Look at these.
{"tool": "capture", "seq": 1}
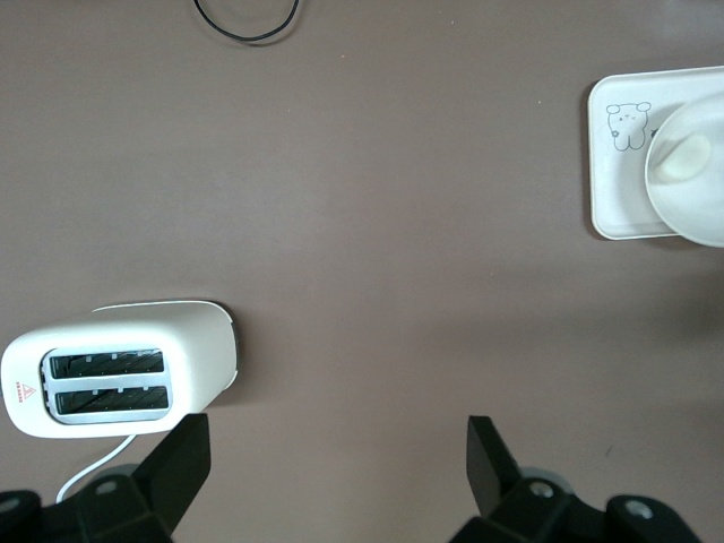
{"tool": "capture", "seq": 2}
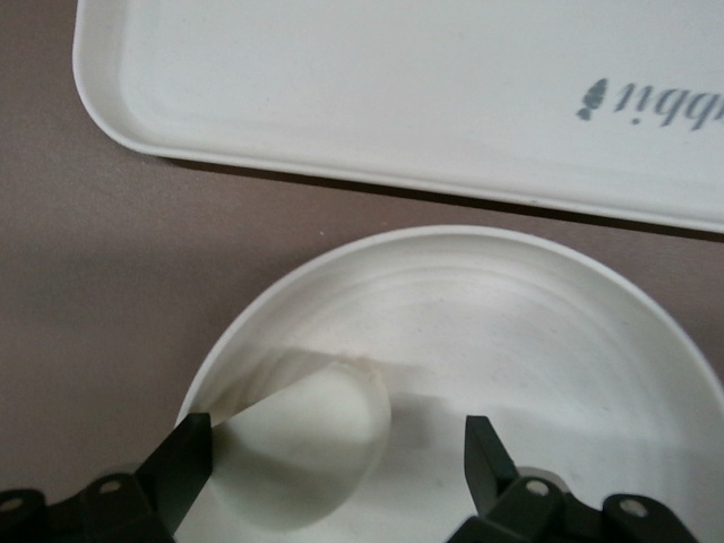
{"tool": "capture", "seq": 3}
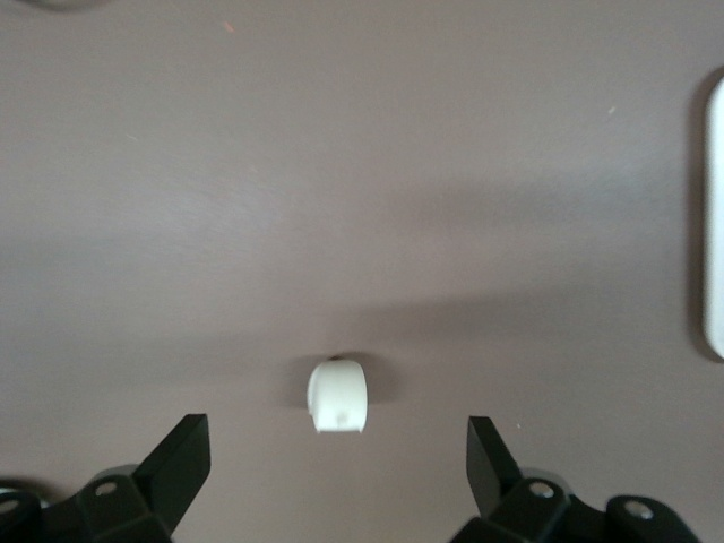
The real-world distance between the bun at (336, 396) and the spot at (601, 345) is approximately 20.6 cm.
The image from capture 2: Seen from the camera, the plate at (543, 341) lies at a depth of 16.6 cm.
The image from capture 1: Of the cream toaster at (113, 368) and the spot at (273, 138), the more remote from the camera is the spot at (273, 138).
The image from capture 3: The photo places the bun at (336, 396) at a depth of 30.9 cm.
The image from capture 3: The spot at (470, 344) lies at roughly 33.5 cm from the camera.
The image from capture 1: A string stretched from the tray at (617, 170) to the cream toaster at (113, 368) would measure 69.8 cm.
